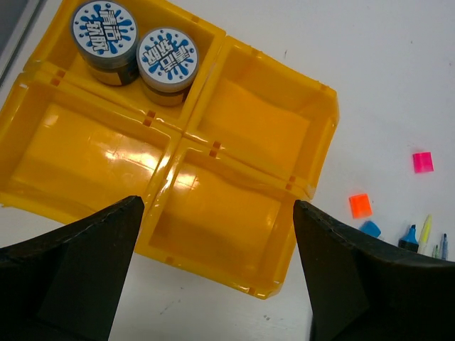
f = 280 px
The width of the small plastic cap at (422,159) is 3 cm.
In this image, the depth of the blue-tipped black marker at (408,243) is roughly 40 cm.
